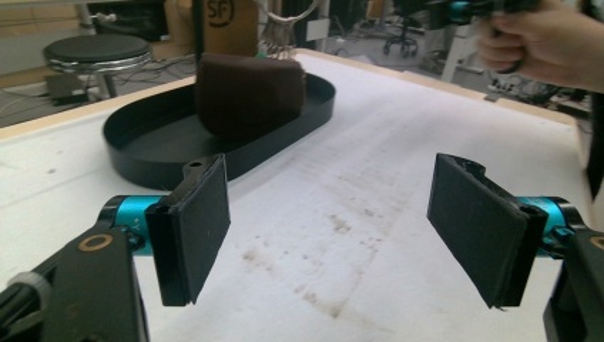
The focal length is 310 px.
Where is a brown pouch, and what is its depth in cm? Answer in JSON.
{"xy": [250, 89], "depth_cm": 30.3}
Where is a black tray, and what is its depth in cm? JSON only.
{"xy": [158, 137], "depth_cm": 33.6}
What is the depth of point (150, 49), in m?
1.07
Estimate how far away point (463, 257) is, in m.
0.09
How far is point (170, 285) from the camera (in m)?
0.07
